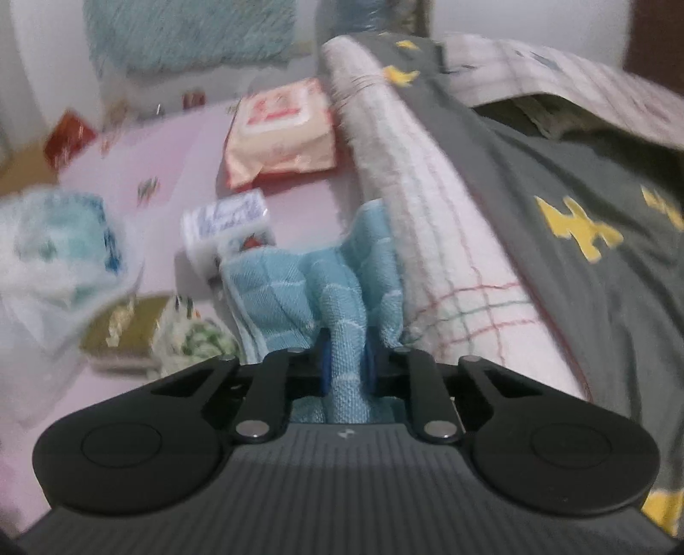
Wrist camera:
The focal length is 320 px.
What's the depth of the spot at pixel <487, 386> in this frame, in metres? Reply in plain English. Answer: The camera sees the spot at pixel <487, 386> at a depth of 0.07 m.
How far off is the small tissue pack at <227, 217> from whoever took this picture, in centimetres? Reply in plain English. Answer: The estimated depth of the small tissue pack at <227, 217> from the camera is 23 cm.
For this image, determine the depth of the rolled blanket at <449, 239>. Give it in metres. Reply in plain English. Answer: From where the picture was taken, the rolled blanket at <449, 239> is about 0.20 m away.
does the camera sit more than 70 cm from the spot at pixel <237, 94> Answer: Yes.
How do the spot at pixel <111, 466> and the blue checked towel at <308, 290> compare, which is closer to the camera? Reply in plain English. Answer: Looking at the spot at pixel <111, 466> and the blue checked towel at <308, 290>, what sits nearer the lens is the spot at pixel <111, 466>.
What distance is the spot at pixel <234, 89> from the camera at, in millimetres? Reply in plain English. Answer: In this image, the depth of the spot at pixel <234, 89> is roughly 1450 mm.
